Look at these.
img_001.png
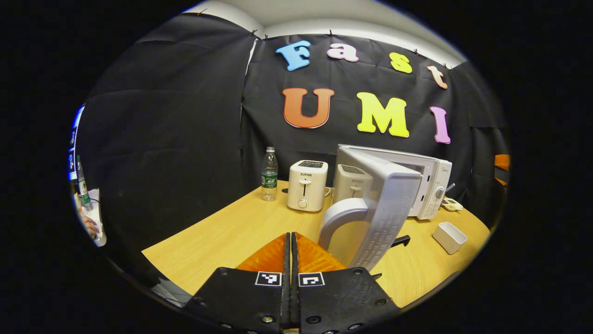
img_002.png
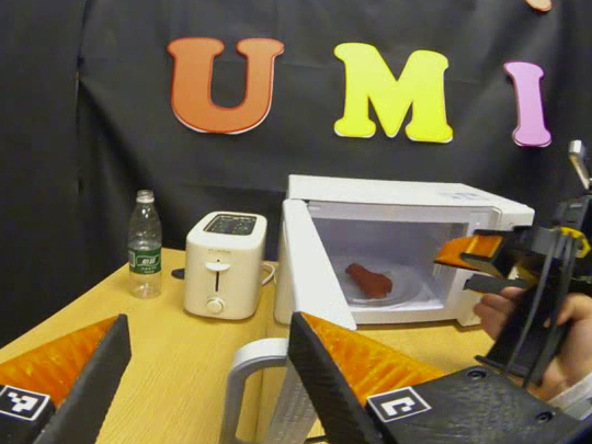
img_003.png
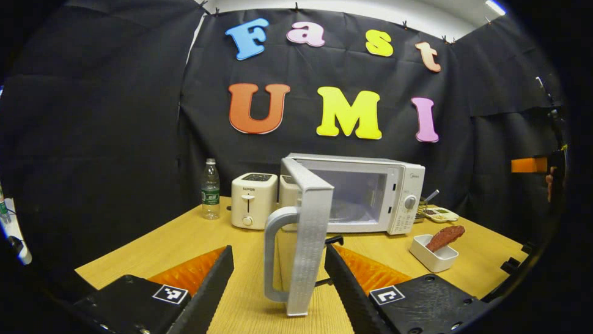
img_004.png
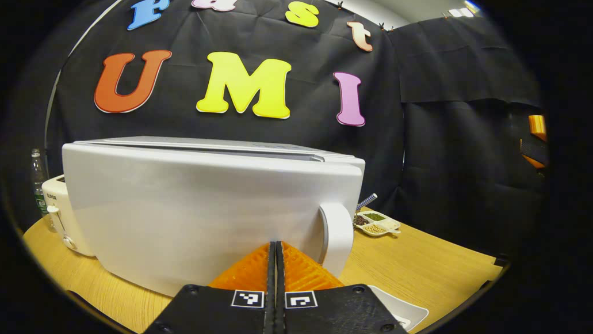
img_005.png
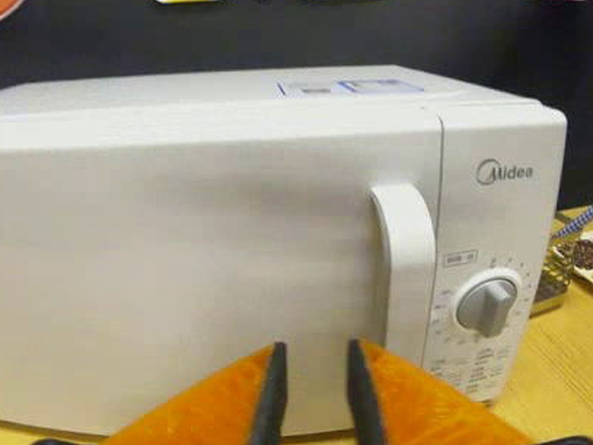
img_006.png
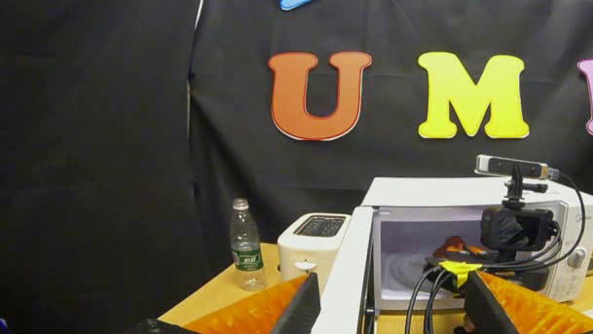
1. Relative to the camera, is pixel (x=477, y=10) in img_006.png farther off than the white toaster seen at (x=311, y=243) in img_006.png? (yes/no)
Yes.
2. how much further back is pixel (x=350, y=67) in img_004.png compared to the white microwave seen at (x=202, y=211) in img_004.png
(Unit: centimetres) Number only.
65.1
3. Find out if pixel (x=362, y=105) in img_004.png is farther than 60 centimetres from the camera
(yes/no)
Yes.
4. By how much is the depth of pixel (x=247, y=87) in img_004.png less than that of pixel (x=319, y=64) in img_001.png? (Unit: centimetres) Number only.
13.6
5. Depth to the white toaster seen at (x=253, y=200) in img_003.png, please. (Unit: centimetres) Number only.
52.0
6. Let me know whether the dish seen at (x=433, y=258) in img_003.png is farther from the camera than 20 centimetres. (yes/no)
Yes.
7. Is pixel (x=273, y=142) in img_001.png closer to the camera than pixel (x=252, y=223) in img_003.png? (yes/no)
No.
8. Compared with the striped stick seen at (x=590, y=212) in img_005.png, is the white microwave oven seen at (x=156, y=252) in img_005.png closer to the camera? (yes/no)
Yes.
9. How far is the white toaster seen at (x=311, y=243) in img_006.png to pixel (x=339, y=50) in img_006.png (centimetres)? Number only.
64.7
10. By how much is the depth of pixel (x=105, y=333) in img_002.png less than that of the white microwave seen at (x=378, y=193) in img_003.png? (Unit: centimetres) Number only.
42.3
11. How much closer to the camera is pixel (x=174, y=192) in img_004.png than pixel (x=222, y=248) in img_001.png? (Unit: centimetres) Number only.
14.1
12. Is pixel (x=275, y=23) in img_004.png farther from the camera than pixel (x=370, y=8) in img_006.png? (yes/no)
No.
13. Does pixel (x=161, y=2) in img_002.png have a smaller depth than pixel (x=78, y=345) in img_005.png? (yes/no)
No.
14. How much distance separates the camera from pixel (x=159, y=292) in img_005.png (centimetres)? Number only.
20.8
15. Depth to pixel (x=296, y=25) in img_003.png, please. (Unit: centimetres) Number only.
87.4
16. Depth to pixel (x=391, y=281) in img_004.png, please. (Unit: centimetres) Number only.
25.0
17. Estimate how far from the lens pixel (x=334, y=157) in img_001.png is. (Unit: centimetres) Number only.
80.9
